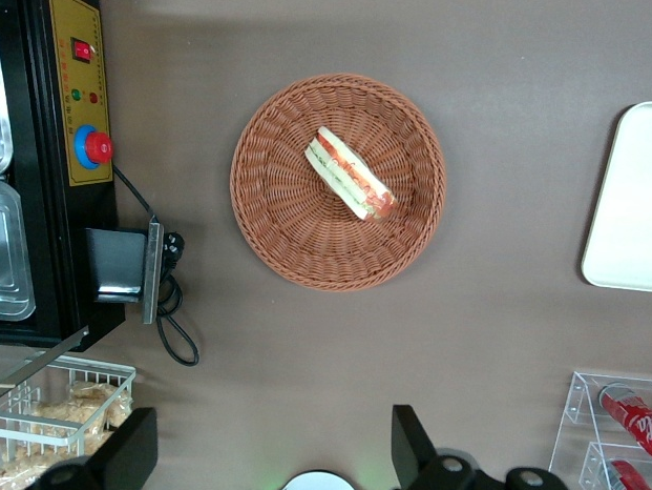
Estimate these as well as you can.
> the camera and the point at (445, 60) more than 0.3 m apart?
Yes.
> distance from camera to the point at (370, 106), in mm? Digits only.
556
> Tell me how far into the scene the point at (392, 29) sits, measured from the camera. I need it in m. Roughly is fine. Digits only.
0.56
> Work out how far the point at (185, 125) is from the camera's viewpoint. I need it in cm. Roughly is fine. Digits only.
61
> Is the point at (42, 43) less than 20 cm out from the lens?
No.
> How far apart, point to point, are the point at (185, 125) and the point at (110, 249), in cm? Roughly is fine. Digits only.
21
